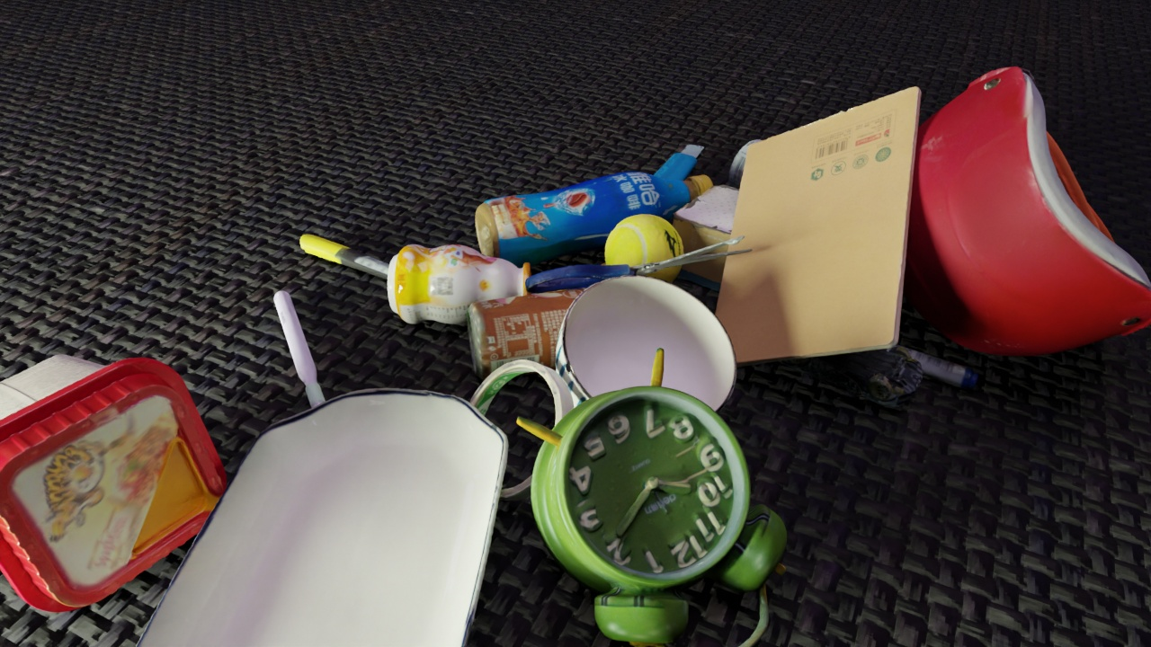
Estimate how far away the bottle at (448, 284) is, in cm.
64.7
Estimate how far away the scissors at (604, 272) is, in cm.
62.3
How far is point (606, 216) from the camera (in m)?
0.703
